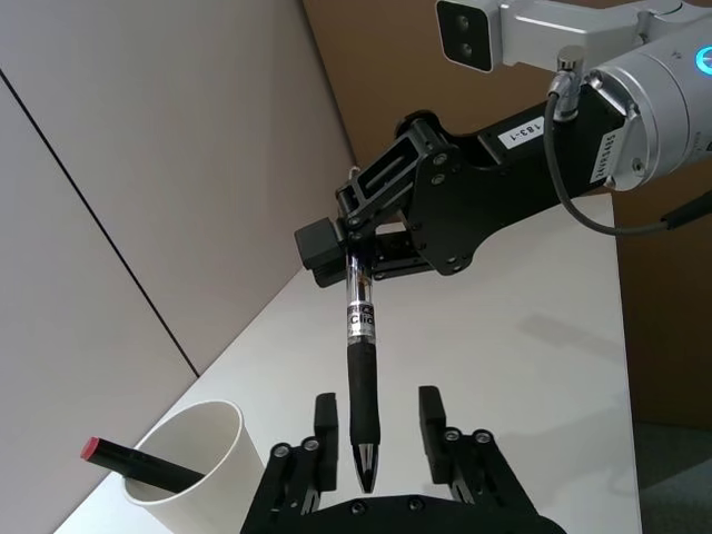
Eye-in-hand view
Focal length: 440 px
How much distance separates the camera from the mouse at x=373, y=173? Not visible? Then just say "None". None
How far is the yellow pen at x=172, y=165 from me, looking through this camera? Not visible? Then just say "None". None
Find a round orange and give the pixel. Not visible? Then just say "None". None
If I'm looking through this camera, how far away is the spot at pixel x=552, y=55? About 241 mm.
